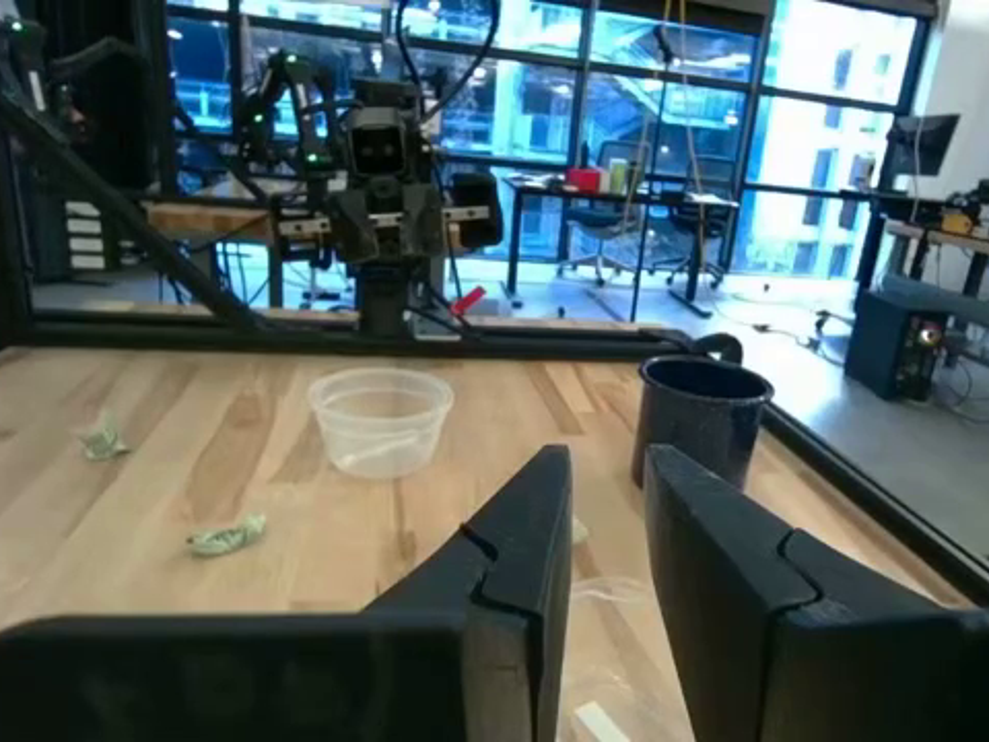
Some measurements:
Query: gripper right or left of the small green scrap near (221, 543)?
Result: right
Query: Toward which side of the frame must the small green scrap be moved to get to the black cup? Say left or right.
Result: right
